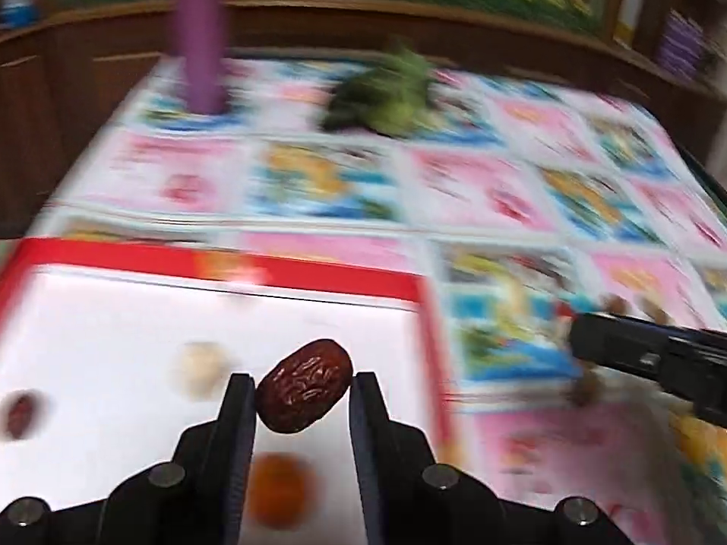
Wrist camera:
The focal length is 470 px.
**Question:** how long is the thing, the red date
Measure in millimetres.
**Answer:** 28

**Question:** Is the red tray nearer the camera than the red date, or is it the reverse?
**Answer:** red date

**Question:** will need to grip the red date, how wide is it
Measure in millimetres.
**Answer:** 17

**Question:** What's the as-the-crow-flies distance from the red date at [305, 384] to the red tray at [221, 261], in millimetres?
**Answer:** 170

